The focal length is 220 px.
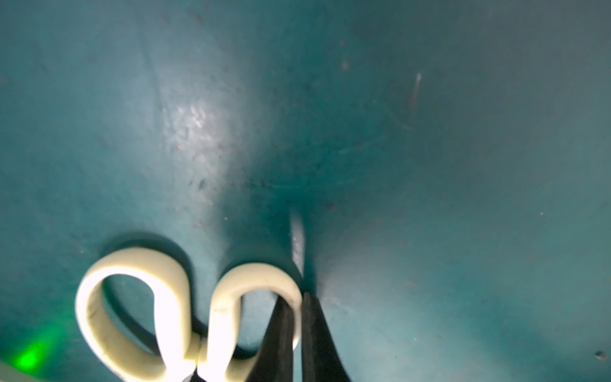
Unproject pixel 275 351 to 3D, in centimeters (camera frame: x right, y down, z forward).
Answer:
(-0.9, 4.5, 6.7)

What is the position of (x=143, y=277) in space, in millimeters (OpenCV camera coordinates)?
(-58, 29, 77)

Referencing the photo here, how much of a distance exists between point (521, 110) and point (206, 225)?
0.104 meters

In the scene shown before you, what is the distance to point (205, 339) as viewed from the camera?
0.101 meters

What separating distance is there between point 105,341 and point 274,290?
7.9 cm

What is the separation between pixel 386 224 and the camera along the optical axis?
0.265 ft

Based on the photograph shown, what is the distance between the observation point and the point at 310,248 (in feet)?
0.277

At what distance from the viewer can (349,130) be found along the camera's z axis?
0.214 feet

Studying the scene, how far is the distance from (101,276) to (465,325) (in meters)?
0.156

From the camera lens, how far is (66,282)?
8.7 cm

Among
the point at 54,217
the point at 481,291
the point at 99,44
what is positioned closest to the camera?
the point at 99,44

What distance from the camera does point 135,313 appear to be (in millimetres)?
96

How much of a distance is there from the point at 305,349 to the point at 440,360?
0.093 meters

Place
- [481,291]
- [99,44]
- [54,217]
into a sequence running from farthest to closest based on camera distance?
1. [481,291]
2. [54,217]
3. [99,44]

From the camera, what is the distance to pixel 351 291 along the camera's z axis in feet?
0.312

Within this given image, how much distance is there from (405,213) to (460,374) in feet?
0.365

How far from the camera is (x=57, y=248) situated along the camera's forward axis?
80mm

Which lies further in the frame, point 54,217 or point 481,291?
point 481,291

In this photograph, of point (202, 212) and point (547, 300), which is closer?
point (202, 212)

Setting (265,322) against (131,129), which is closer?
(131,129)

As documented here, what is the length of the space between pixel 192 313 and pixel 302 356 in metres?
0.054

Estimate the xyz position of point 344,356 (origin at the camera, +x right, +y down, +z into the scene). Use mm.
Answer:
(20, 79, 116)

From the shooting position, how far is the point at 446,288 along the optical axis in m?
0.096
